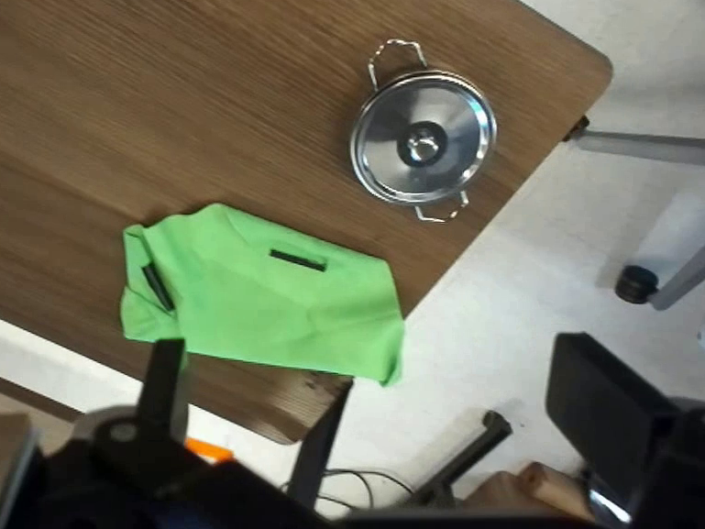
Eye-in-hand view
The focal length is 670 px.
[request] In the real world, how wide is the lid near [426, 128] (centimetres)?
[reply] 9 cm
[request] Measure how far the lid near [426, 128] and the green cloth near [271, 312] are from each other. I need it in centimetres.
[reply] 21 cm
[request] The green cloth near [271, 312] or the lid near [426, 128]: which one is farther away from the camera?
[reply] The green cloth
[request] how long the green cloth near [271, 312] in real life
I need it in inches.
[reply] 9 in
